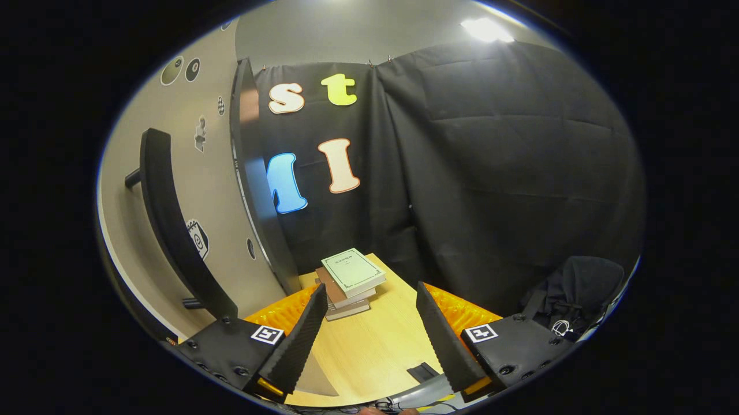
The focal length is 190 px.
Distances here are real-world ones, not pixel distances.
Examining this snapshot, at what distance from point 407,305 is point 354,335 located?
21.1cm

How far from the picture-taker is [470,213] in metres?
0.697

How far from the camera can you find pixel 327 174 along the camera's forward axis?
86.5 centimetres

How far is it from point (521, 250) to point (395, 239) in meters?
0.659

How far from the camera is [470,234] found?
711 mm

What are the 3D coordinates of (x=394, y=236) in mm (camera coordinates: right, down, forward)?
(129, 152, 1005)

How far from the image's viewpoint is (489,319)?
0.074m

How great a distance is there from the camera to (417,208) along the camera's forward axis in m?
0.867

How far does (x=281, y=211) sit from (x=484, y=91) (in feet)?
3.541

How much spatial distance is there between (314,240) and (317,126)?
0.654 m

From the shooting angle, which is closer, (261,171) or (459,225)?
(261,171)

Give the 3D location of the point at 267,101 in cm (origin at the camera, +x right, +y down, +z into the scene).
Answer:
(-50.3, -60.7, 63.1)

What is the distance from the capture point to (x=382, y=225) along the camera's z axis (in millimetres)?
998

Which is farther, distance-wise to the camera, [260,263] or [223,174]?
[260,263]

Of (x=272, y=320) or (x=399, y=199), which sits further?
(x=399, y=199)

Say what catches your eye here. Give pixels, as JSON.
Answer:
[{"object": "long dark handle", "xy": [167, 225]}, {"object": "door", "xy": [173, 173]}]

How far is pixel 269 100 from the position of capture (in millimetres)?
638

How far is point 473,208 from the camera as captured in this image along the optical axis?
0.686 meters
